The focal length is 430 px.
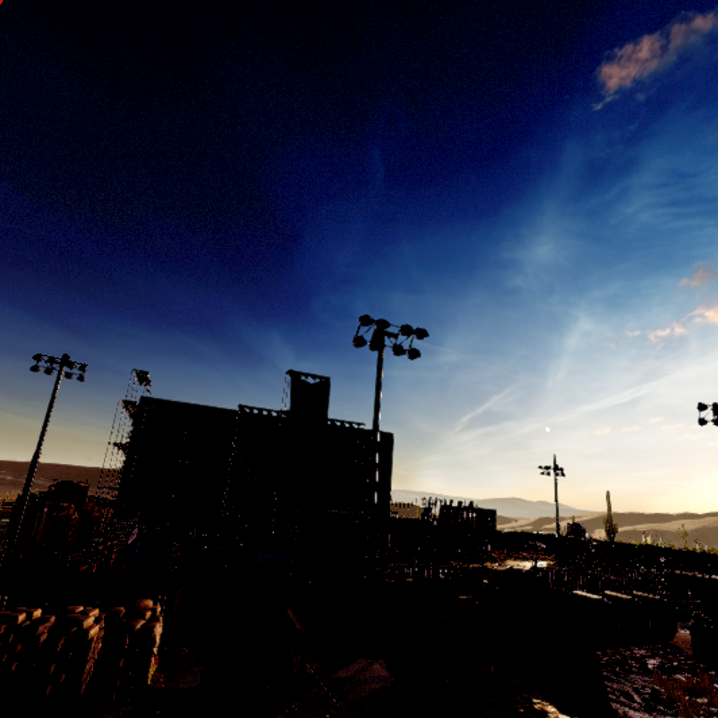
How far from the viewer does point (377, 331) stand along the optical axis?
16.8 metres

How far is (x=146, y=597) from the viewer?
22.2 m

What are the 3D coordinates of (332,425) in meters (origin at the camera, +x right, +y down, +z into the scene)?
(-2.60, 6.68, 42.39)

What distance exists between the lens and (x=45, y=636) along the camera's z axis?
1009 cm

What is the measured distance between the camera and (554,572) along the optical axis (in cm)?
4188

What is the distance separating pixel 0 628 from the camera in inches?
382

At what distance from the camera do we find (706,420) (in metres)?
24.2

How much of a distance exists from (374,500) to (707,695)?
35.5ft

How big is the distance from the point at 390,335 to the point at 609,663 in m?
13.3

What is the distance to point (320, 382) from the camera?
4113 centimetres

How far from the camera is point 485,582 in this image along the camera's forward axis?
431 inches

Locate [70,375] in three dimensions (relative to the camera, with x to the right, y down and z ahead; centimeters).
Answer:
(-1707, 105, 2540)

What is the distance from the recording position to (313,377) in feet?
139

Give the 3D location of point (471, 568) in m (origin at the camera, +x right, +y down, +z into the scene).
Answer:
(3.90, 7.28, 14.71)
